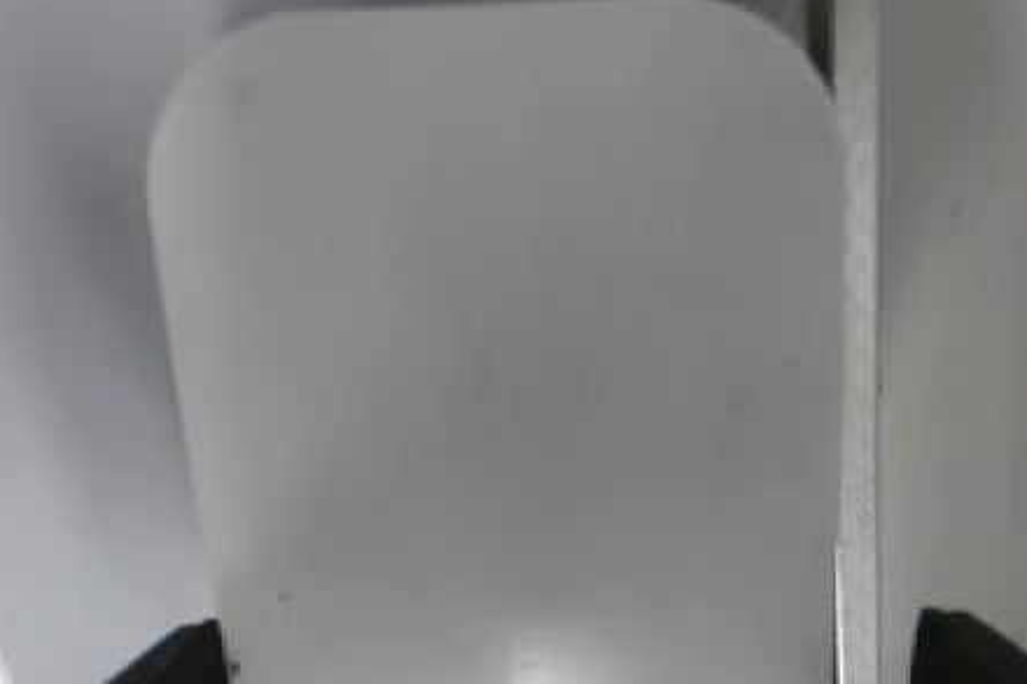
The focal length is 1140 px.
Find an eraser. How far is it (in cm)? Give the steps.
Pixel: (509, 379)
Opposite edges: (204, 526), (834, 526)
Span in the image = 834 - 204 = 630 px
Physical span ≈ 6.1 cm
Depth = focal length · physical span / span in the image = 1140 · 6.1 / 630 = 11.0 cm
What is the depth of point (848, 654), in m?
0.16
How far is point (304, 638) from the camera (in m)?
0.11
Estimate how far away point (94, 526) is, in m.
0.15
